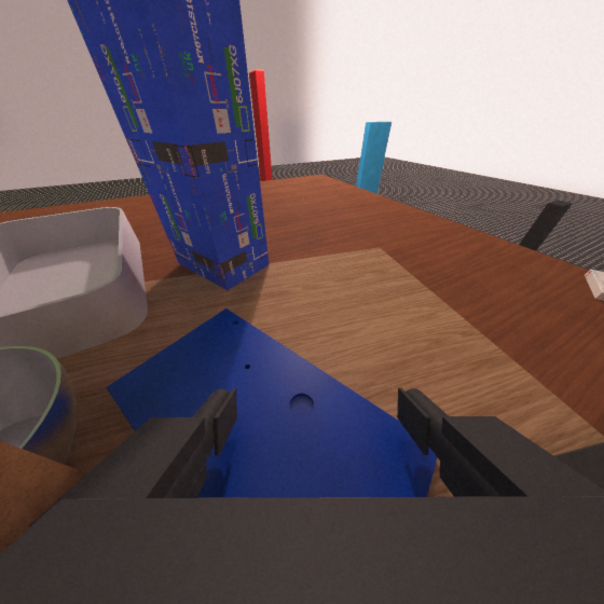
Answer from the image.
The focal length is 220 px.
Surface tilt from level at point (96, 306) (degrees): 90°
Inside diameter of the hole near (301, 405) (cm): 1.7 cm
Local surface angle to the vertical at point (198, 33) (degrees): 0°
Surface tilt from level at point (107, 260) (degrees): 0°
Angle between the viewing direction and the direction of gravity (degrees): 49°
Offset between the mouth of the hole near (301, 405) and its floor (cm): 0.3 cm
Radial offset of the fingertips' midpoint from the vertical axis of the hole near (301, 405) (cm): 1.2 cm
